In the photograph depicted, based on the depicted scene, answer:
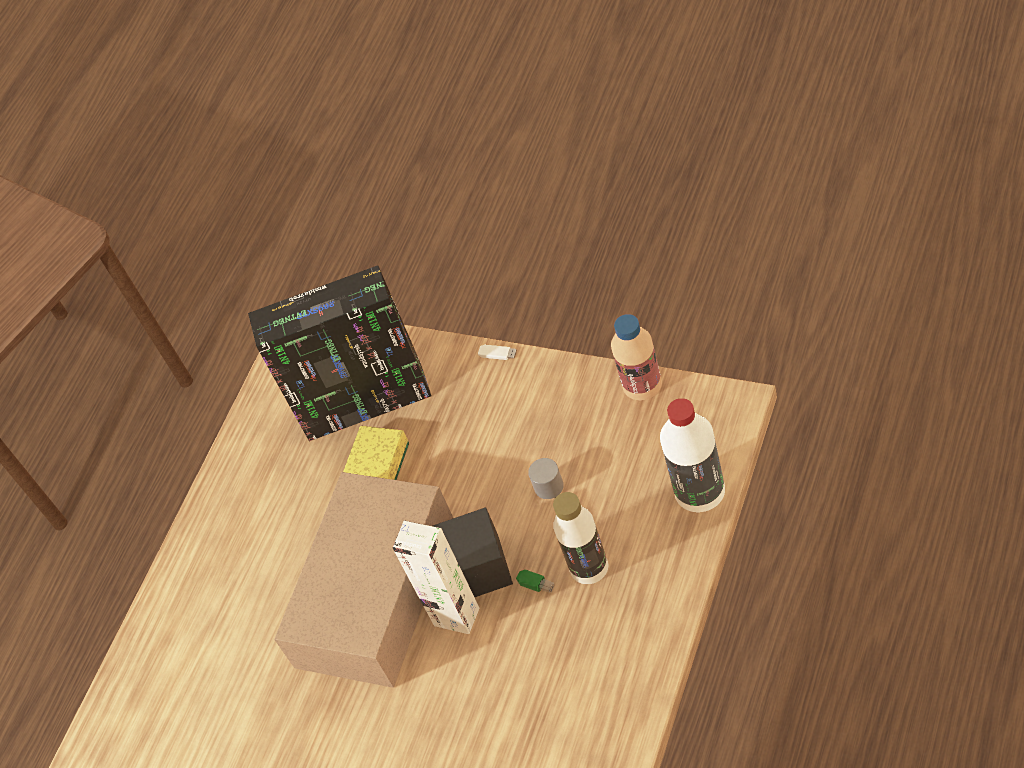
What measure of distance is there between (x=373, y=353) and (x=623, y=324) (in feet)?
1.03

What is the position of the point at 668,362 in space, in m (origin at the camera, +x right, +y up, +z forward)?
(0.297, 0.041, 3.288)

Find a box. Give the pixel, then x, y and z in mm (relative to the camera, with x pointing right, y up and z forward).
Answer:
(436, 576), at (-84, -215, 1932)

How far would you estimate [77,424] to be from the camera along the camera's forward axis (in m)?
3.51

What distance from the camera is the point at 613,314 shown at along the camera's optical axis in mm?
3383

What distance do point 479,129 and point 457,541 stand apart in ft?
6.12

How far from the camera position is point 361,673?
2.01m

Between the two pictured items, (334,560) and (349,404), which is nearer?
(334,560)

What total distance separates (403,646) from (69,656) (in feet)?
4.46

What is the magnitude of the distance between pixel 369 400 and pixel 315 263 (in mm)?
1446

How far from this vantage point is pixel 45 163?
3988mm

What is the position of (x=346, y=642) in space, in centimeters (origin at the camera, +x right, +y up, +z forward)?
(-18.9, -29.6, 198.1)

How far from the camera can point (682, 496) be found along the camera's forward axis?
2.05 meters

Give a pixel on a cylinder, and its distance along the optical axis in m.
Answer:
(546,478), 2.100 m

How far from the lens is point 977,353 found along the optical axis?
10.343 feet

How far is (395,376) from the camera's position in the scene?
2205 mm

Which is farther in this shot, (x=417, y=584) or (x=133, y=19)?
(x=133, y=19)

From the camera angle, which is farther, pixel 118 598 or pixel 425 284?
pixel 425 284

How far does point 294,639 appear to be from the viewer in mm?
1998
